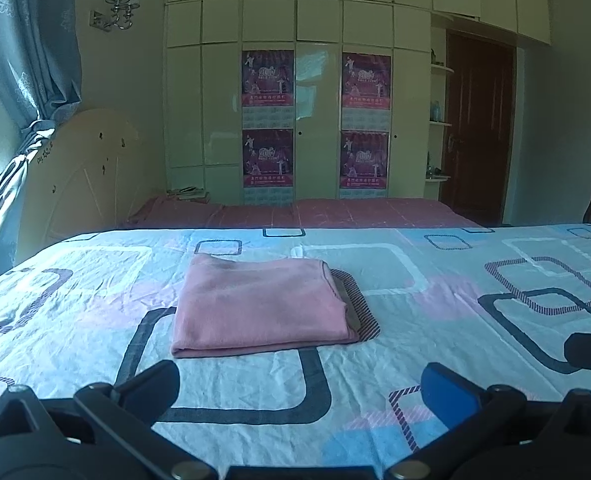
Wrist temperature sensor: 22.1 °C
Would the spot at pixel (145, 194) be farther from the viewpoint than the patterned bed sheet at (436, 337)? yes
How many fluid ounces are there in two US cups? There are 16 US fluid ounces in two US cups.
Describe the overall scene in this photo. This is a bedroom seen from just above a bed covered with a pale blue patterned sheet, with folded fabric lying on it. Behind the bed are tall cream cabinets with pink and purple poster-like panels, a brown door and a blue curtain. Black gripper parts show along the bottom edge.
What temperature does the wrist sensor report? The wrist sensor reports 22.1 °C.
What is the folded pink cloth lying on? The patterned bed sheet
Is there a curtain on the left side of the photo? Yes, a curtain hangs on the left side.
